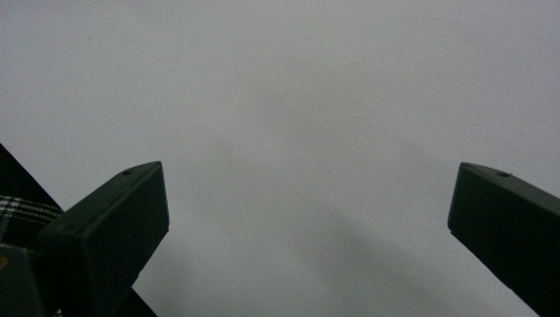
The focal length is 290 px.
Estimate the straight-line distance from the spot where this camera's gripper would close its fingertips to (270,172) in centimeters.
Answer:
4.7

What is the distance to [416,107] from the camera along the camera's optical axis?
0.542 feet

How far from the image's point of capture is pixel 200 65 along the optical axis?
19.0cm

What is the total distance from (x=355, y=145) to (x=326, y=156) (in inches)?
0.68

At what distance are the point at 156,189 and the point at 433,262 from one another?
126 mm

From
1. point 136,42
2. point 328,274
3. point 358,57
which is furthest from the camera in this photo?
point 136,42

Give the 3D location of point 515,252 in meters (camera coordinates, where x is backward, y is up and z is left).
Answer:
(-0.069, -0.023, -0.057)

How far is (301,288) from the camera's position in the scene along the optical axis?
13.5 cm

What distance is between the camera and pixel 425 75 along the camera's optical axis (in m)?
0.173

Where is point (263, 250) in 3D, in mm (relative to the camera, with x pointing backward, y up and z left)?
(-142, -46, 8)

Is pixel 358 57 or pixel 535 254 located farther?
pixel 358 57

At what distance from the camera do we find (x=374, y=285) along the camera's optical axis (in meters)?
0.133

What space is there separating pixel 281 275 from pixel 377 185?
66 millimetres

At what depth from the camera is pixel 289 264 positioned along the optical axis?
0.456 ft

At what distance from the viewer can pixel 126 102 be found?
0.599 ft

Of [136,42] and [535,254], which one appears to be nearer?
[535,254]

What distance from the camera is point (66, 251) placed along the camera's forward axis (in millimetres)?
54

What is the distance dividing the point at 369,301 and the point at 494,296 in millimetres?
55

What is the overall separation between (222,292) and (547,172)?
173 mm

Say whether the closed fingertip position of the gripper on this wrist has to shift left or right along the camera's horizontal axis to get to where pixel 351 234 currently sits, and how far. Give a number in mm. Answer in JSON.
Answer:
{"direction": "right", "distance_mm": 27}

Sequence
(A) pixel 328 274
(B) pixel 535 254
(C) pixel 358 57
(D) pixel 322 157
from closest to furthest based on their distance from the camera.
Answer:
(B) pixel 535 254
(A) pixel 328 274
(D) pixel 322 157
(C) pixel 358 57

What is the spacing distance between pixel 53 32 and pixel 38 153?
103 mm

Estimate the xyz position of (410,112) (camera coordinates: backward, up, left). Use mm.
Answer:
(-164, 26, -75)

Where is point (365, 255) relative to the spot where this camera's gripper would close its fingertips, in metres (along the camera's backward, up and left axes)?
(-0.025, -0.040, -0.032)

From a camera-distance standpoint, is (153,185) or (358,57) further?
(358,57)

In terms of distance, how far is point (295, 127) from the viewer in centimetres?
16.6

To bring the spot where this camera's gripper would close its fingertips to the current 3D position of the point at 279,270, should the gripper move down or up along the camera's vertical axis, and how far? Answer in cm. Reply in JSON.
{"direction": "down", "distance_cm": 4.7}
